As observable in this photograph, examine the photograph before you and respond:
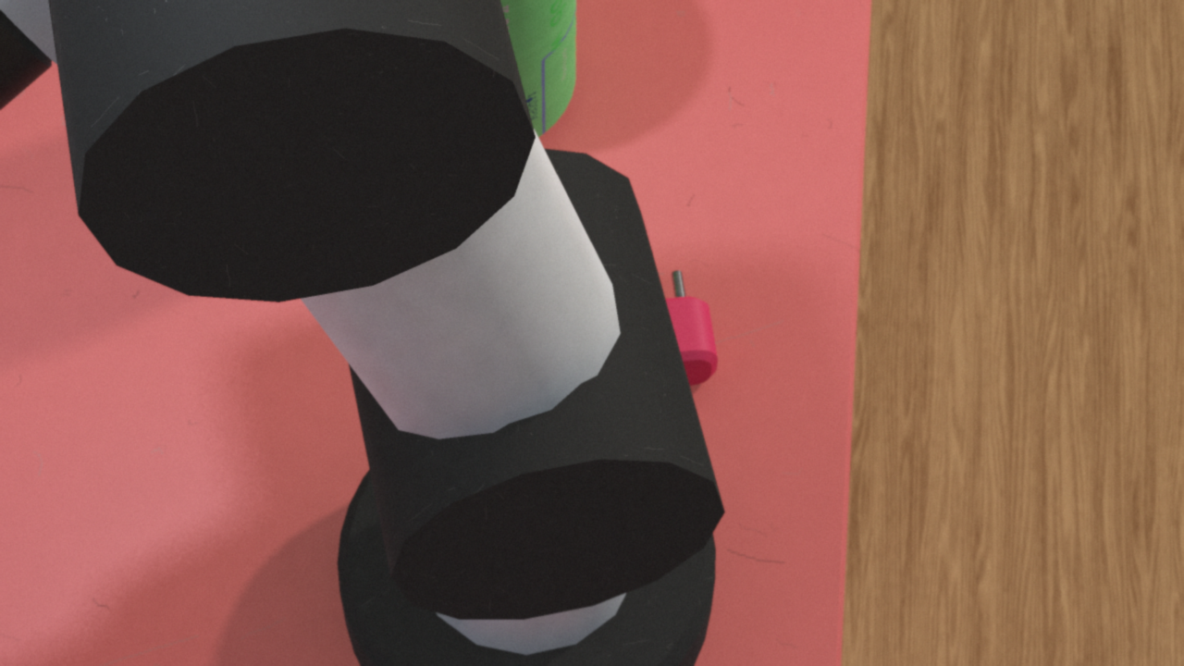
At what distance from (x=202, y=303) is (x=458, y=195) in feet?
1.334

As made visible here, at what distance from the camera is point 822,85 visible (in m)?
1.001

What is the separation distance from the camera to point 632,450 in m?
0.692

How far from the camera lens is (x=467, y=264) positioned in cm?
61.8

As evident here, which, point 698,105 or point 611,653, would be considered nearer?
point 611,653

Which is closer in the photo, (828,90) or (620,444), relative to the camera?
(620,444)

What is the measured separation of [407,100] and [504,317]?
0.438ft

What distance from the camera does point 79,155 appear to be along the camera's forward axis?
0.523 meters

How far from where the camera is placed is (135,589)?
883mm

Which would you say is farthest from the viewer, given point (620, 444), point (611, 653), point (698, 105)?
point (698, 105)

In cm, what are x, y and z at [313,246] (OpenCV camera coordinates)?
(-6.4, -2.0, 56.2)

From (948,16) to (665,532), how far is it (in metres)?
1.480

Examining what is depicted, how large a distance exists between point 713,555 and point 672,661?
0.044 metres

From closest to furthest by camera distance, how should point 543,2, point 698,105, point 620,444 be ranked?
point 620,444, point 543,2, point 698,105

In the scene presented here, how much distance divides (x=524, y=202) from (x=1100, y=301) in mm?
1435

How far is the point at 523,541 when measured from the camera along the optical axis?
0.719 m

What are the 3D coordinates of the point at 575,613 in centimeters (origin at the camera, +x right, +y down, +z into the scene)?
(-0.5, 9.4, 81.4)

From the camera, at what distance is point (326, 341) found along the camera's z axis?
937 millimetres

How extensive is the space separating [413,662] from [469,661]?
19mm

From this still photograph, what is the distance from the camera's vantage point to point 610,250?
28.81 inches

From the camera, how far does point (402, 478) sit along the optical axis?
707 millimetres

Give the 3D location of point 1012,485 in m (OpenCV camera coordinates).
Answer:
(0.329, 0.119, 1.910)

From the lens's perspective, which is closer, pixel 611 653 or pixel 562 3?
pixel 611 653
